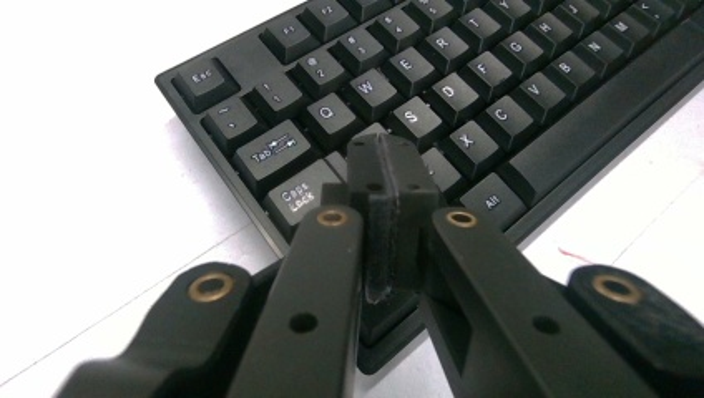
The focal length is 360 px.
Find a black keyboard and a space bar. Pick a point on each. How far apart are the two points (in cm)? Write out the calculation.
Black keyboard: pixel (522, 87), depth ≈ 13.5 cm
Space bar: pixel (548, 160), depth ≈ 12.5 cm
Offset across the image ≈ 2.9 cm
Depth offset = 13.5 - 12.5 = 1.0 cm
Total distance = √(offset across the image² + depth offset²) = √(2.9² + 1.0²) = 3.1 cm
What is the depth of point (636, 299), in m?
0.055
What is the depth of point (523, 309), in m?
0.050
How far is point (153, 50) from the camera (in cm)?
15.6
